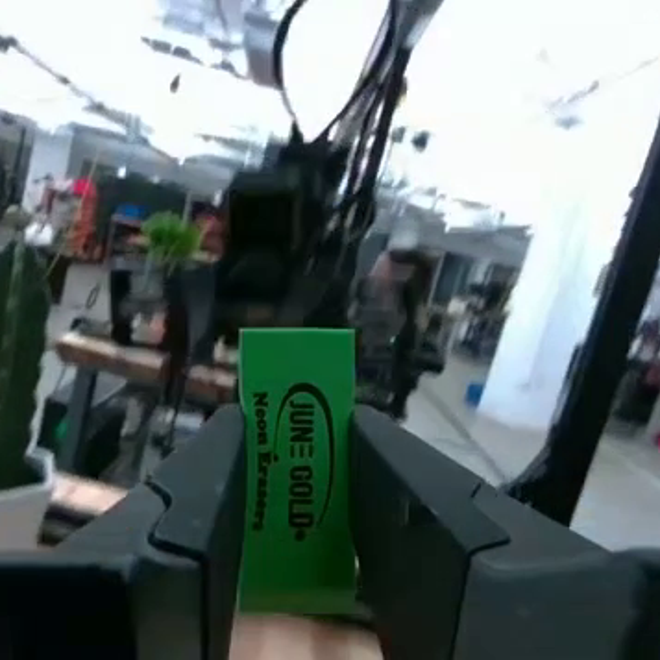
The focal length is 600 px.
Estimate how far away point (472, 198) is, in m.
5.03
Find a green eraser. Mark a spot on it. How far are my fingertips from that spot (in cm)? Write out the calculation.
Where the fingertips would meet: pixel (303, 436), depth ≈ 11.0 cm
Green eraser: pixel (294, 361), depth ≈ 10.0 cm
Ahead = object depth − fingertip depth = 10.0 − 11.0 = -1.0 cm
Right of the fingertips ≈ -0.2 cm
Down from the fingertips ≈ -1.4 cm
Total distance = √(ahead² + right² + down²) = √((-1.0)² + (-0.2)² + (-1.4)²) = 1.7 cm
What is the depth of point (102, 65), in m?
5.28
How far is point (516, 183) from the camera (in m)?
4.95
